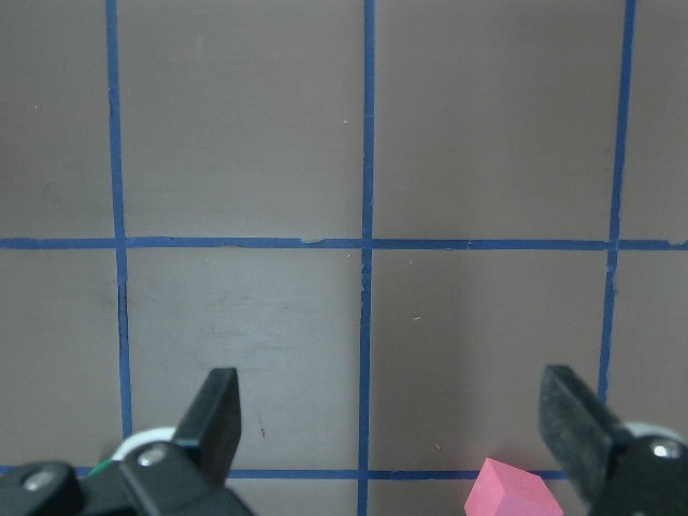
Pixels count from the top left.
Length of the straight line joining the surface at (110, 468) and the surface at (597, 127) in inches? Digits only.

19.6

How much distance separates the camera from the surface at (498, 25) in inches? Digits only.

18.3

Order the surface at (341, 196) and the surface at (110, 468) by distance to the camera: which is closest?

surface at (110, 468)

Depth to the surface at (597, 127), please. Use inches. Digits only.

18.7

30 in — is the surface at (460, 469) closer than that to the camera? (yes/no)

Yes

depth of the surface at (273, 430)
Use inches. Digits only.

20.2

